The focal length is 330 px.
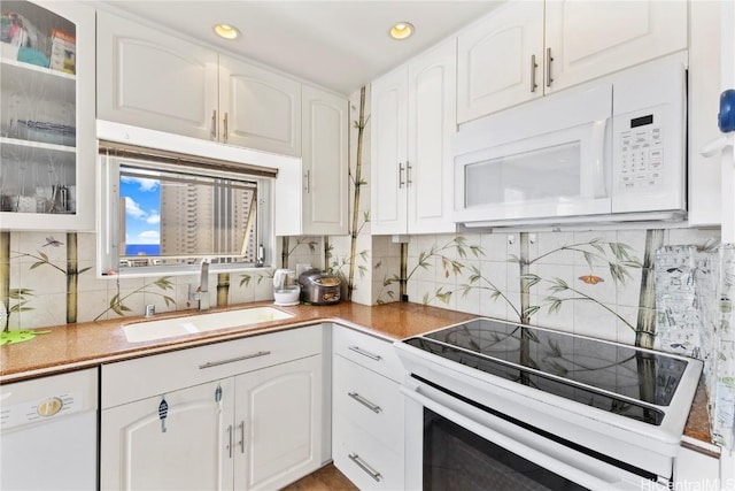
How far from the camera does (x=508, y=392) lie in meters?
0.95

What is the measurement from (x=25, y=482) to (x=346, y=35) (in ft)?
6.71

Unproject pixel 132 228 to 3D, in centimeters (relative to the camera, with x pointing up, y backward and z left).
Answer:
(10, -182, 131)

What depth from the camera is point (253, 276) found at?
6.91 ft

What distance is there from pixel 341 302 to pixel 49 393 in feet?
4.52

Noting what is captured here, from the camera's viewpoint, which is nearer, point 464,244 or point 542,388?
point 542,388

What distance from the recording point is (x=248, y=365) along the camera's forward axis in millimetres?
1469

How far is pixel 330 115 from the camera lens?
2.10 m

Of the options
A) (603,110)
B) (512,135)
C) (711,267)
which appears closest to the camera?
(711,267)

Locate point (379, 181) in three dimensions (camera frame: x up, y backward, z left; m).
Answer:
(0.38, -1.94, -0.07)

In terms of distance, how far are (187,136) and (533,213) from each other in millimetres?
1566

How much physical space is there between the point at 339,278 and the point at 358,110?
110 centimetres

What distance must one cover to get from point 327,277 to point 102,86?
1404mm

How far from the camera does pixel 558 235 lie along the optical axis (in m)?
1.48

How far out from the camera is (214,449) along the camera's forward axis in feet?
4.55

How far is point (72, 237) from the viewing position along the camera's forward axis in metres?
1.54

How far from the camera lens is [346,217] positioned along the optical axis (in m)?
2.18

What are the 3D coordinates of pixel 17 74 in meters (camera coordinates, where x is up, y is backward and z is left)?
(0.65, -1.24, 1.33)

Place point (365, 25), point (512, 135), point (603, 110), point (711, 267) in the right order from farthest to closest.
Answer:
point (365, 25) > point (512, 135) > point (603, 110) > point (711, 267)

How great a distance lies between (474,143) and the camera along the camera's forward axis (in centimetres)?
139

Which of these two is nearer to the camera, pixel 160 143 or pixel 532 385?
pixel 532 385

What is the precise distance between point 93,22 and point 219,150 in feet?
2.24
